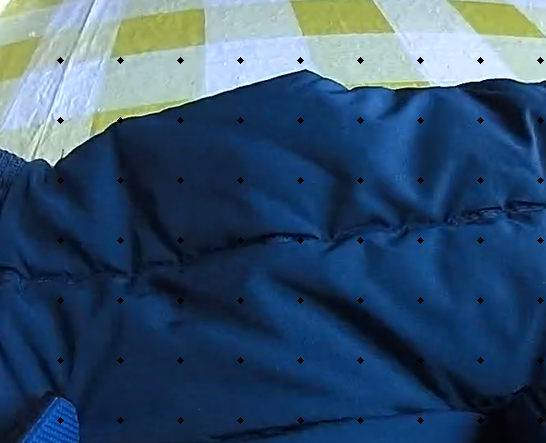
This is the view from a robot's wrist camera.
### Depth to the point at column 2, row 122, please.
10.0 in.

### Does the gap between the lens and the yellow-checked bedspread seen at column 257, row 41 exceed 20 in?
No.

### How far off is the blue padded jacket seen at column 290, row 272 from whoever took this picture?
4.7 in.

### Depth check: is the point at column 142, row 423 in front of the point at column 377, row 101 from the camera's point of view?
Yes.

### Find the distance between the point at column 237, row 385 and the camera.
4.3 in.

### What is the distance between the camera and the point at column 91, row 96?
10.4 in.

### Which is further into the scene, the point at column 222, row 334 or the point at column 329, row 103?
The point at column 329, row 103.

